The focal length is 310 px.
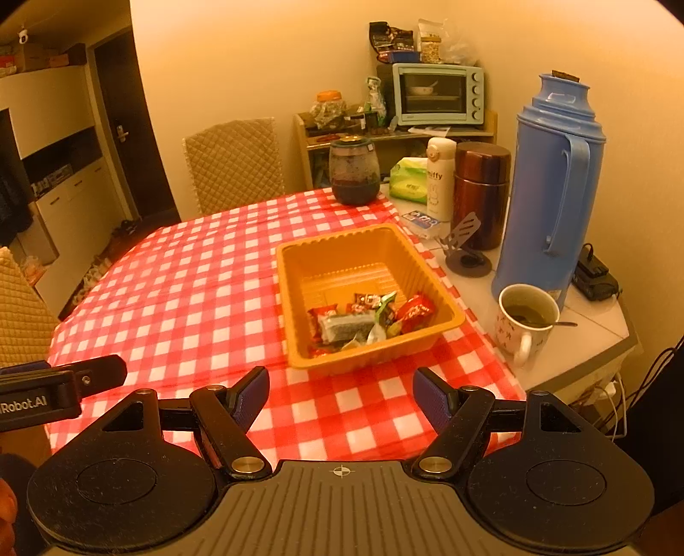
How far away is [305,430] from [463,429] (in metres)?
0.314

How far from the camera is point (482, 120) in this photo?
1264 mm

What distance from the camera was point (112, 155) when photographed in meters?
2.422

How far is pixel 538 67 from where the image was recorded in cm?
78.2

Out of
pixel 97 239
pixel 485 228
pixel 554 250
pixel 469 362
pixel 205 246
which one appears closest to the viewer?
pixel 554 250

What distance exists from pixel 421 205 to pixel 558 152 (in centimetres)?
49.2

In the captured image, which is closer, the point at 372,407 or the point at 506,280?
the point at 372,407

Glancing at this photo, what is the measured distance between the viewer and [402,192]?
30.90 inches

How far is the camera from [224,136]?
1.230 meters

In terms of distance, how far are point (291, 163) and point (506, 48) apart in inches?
47.10

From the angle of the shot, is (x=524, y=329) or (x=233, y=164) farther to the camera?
(x=233, y=164)

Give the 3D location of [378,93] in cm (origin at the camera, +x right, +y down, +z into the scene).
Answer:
(17.9, -93.7, 127.2)

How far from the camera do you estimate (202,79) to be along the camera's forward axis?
1.201 metres

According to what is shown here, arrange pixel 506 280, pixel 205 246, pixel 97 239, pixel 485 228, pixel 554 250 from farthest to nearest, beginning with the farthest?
pixel 97 239
pixel 205 246
pixel 485 228
pixel 506 280
pixel 554 250

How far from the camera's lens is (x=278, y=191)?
1.415 metres

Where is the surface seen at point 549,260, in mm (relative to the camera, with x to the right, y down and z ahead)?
(284, -47, 368)

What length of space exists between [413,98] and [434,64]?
0.635 feet

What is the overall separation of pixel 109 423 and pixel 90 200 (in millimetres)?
3193

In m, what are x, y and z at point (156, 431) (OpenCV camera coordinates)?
(-0.044, 0.033, 0.063)

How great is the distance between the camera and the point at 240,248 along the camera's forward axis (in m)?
0.685

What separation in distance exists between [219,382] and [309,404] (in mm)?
134

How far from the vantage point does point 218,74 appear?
1.205 metres

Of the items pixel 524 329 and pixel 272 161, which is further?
pixel 272 161
